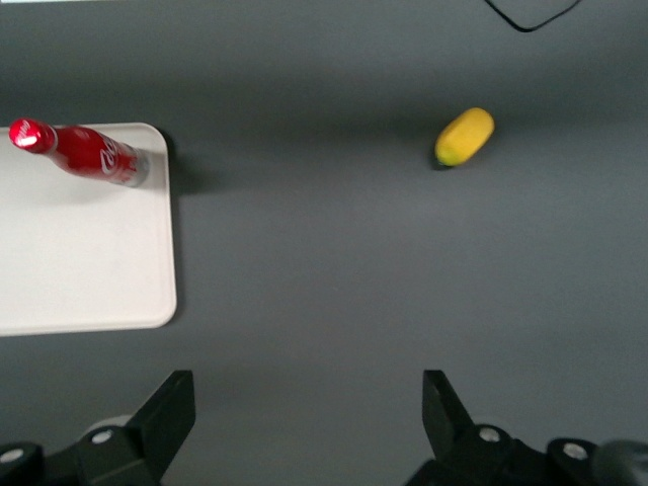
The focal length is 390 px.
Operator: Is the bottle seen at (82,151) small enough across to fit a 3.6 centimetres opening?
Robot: nope
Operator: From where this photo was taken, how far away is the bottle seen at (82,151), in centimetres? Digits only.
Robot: 38
